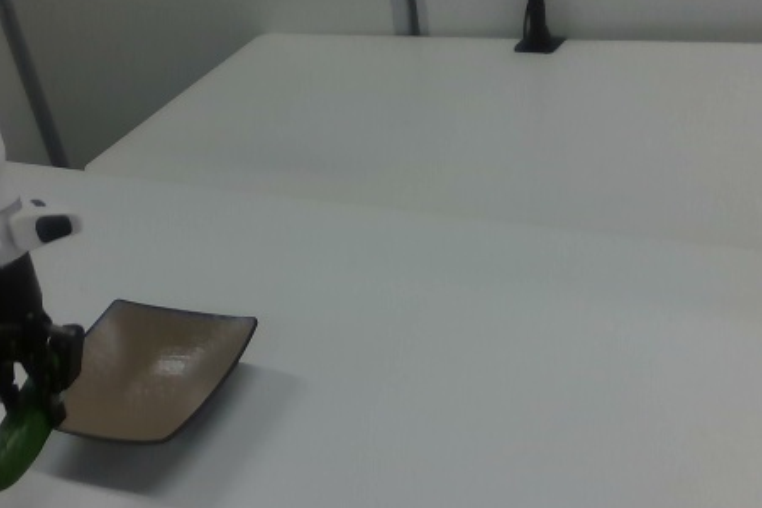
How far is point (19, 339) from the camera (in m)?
0.940
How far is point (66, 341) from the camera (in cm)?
93.3
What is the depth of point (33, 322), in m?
0.934
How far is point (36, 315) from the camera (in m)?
0.935
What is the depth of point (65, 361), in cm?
94.2
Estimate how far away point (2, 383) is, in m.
0.975
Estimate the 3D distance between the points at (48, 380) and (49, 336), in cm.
4.8
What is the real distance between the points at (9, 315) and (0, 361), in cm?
7.0
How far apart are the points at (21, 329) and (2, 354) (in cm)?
3.9
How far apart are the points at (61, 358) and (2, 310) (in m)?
0.071
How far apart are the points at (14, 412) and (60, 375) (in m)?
0.081
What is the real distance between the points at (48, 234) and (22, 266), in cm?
3.7
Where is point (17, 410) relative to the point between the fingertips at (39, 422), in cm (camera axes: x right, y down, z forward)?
-2.1, -1.2, -0.1
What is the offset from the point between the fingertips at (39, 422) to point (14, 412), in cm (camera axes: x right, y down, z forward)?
-2.3, -1.1, -0.6
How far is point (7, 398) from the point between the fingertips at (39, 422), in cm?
4.0
